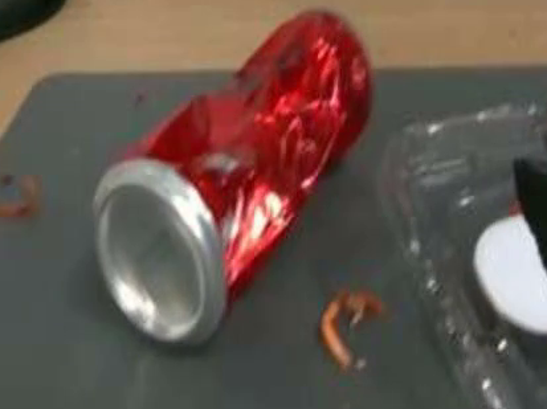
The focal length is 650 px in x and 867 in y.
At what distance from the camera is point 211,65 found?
457mm

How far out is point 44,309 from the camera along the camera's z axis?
280mm

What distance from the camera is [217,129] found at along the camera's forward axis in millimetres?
294

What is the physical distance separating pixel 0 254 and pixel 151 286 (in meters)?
0.094

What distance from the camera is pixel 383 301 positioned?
11.33 inches

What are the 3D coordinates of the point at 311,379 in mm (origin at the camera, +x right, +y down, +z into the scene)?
(14, 50, 257)

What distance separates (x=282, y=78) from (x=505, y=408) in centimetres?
14.5

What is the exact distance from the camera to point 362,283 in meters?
0.294

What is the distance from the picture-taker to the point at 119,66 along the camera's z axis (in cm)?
45.3

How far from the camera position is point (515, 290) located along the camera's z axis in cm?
25.4

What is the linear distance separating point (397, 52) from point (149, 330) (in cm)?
26.3

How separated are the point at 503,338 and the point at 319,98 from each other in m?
0.113

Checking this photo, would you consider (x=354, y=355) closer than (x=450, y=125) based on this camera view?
Yes

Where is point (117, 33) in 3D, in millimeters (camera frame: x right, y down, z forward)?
(-124, -101, 492)

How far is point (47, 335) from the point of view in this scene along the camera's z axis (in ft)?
0.882
